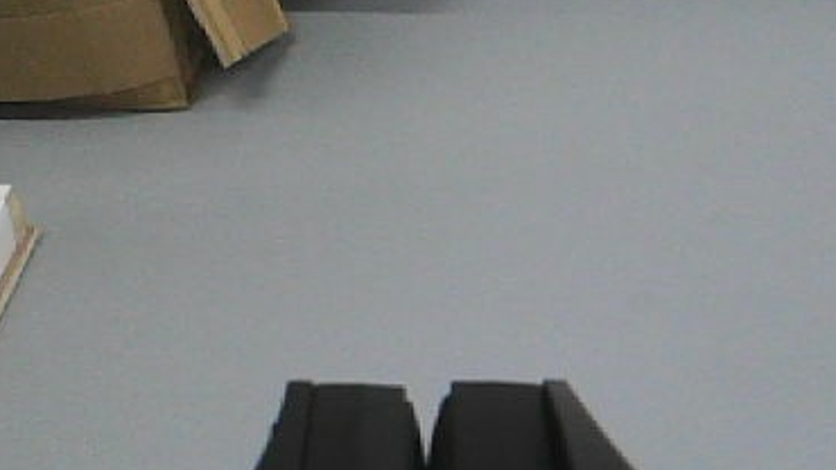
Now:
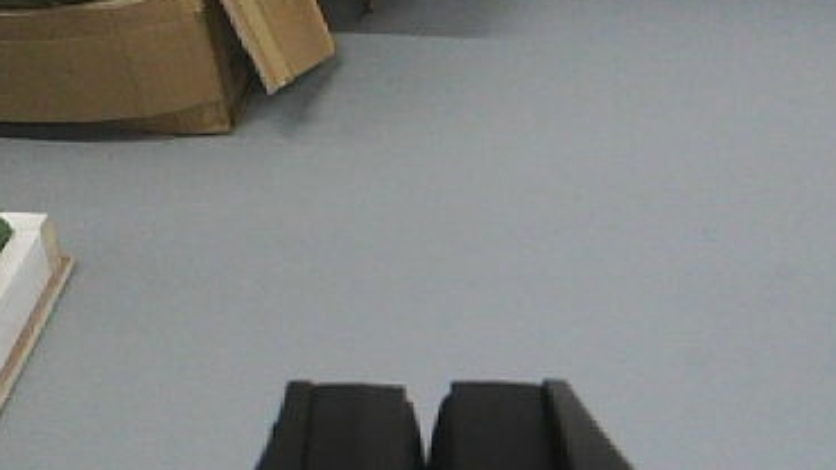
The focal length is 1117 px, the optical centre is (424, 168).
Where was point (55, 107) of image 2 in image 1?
[14, 85]
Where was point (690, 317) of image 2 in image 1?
[627, 265]
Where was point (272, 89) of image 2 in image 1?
[227, 64]
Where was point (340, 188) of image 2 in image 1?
[294, 157]
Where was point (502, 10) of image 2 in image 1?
out of view
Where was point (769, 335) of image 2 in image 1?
[701, 279]
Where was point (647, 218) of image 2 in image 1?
[587, 176]
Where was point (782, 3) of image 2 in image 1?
out of view
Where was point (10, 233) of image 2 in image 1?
out of view
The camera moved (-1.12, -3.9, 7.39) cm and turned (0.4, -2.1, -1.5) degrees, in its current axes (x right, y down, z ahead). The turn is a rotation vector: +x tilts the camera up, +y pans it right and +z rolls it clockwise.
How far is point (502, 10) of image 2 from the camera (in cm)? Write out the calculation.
Same point in image 1: out of view, so can't triangulate
Depth by eye ≈ 204.0 cm
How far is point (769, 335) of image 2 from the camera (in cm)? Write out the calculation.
Same point in image 1: (701, 279)
Lens distortion: small
Without the rotation = (701, 279) rotated by (-0.4, 2.1, 1.5) degrees = (742, 296)
Disparity in y = 296 − 335 = -39 px
Pixels from centre = 296 − 168 = 128 px
Depth = (focal length × move down − pixels from centre × move ahead) / disparity = (1117 × (-3.9) − 128 × 7.39) / (-39) = (-4356.3 − 945.92) / (-39) = -5302.22 / (-39) = 136.0 cm
